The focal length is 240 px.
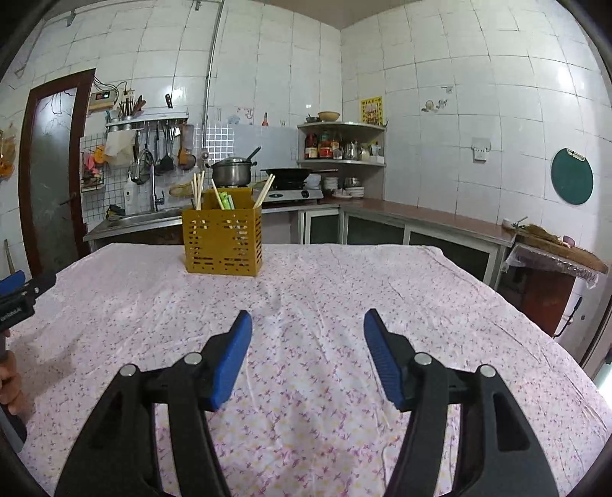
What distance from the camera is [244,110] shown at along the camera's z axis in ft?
5.07

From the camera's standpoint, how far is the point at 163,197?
125.6 centimetres

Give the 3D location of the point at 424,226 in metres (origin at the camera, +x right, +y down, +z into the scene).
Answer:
(0.595, -0.126, 1.084)

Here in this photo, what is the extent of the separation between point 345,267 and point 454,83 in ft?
5.68

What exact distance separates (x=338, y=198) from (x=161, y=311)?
1.72 m

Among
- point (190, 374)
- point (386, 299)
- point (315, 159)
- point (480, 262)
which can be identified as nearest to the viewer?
point (190, 374)

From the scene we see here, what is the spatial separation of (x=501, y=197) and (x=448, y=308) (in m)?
1.38

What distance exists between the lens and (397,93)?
5.083ft

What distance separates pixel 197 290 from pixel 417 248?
0.57m

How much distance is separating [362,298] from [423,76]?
192.5cm

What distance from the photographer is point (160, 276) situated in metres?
0.41

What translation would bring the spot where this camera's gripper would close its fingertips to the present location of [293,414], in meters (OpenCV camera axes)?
(-0.013, 0.105, 0.039)

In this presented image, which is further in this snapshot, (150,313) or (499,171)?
(499,171)

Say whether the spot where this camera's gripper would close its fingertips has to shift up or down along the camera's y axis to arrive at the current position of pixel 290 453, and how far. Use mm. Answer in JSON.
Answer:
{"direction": "down", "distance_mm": 118}

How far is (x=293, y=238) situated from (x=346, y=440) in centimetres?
136.6

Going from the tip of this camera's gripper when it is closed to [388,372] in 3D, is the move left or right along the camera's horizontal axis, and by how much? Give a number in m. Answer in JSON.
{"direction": "right", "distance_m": 0.029}

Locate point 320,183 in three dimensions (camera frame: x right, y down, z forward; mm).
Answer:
(121, -603, 2037)

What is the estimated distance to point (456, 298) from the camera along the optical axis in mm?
350

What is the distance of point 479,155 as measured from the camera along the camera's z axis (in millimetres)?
1174

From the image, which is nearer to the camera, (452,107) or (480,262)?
(480,262)

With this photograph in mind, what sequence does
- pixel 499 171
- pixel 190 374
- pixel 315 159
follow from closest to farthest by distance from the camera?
pixel 190 374 < pixel 499 171 < pixel 315 159

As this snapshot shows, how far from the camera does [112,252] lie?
51.6 centimetres

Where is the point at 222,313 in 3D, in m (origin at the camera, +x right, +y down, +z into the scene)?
(-0.122, 0.090, 0.317)

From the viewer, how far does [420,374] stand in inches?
2.55

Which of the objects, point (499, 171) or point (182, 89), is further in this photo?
point (182, 89)

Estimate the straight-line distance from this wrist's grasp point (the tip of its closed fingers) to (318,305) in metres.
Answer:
0.22

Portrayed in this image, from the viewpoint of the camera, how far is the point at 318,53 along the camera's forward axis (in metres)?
1.73
